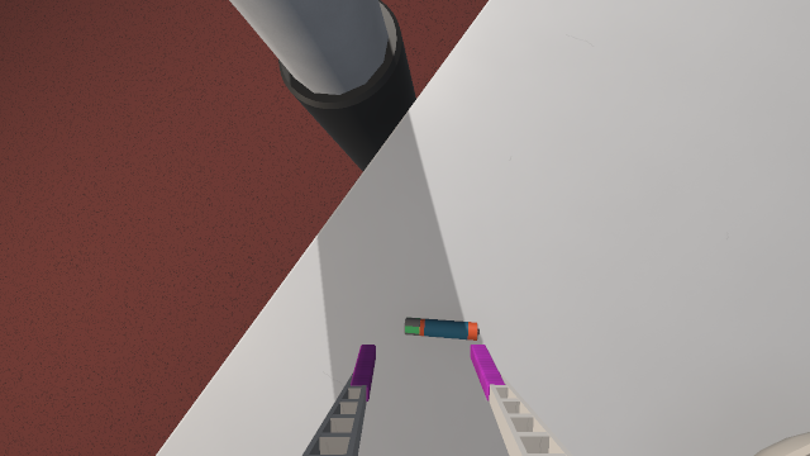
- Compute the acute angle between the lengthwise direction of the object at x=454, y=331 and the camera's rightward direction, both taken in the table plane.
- 3°
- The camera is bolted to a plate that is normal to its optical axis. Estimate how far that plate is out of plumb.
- 78°
